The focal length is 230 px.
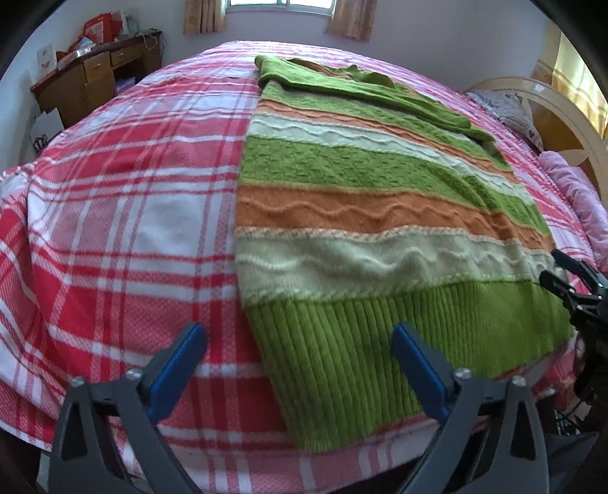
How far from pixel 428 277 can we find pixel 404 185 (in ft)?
0.225

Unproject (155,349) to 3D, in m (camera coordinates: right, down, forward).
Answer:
(-0.067, 0.043, 0.091)

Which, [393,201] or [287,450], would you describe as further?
[393,201]

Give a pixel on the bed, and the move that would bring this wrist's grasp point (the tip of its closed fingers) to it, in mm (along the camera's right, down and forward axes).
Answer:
[125,212], offset (-106, -64, -16)

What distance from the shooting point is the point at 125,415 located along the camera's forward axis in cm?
4.2

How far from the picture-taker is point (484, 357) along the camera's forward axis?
0.335 ft

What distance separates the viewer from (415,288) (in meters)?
0.112

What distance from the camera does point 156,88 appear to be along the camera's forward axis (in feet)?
0.691

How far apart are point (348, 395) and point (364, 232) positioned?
0.271 ft

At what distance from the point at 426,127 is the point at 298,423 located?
32.2cm

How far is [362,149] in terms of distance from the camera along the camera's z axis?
159mm

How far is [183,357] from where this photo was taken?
0.080m

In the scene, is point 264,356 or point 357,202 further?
point 357,202

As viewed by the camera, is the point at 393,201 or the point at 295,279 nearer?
the point at 295,279

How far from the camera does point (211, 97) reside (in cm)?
19.5

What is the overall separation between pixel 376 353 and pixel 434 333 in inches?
1.46

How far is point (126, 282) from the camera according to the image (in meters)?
0.100

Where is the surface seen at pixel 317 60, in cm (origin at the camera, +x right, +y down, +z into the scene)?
(5.9, -53.6, 45.7)
